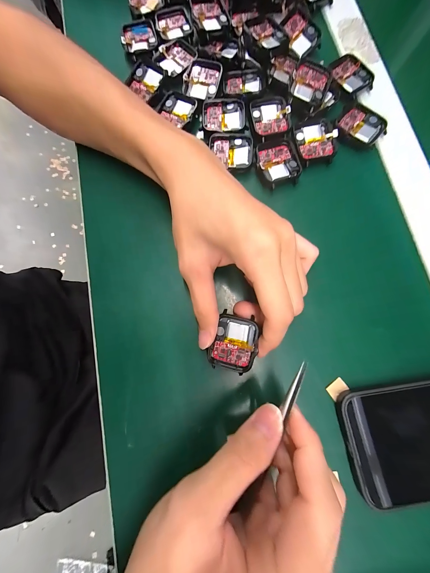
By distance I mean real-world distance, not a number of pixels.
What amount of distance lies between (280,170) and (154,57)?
185 mm

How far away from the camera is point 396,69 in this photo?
622 millimetres

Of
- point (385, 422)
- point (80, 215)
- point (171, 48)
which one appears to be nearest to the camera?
point (385, 422)

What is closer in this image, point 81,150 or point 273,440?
point 273,440

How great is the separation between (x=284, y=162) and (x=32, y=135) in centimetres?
158.9

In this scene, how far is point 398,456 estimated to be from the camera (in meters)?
0.158

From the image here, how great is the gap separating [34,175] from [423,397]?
1.571 metres

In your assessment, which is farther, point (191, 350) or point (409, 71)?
point (409, 71)

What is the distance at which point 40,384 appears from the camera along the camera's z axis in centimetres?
30.1

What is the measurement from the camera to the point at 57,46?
0.184 metres

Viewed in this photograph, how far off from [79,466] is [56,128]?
16.07 inches

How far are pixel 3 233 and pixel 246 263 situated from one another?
139.5cm

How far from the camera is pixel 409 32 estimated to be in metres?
0.563

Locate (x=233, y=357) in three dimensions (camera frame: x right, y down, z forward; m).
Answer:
(0.015, 0.058, 0.177)

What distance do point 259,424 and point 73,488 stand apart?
1.129 ft

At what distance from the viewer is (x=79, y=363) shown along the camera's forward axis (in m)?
0.349

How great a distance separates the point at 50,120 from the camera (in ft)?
0.668

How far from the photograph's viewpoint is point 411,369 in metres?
0.175

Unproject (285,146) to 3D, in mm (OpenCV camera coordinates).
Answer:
(68, -135, 210)

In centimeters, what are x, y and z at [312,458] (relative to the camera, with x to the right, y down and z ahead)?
(5.0, 8.9, 11.2)

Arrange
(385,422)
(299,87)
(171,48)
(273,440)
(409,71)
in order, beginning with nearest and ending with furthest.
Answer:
(273,440) → (385,422) → (299,87) → (171,48) → (409,71)

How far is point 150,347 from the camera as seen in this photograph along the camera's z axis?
0.250 metres

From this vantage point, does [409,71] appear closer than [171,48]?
No
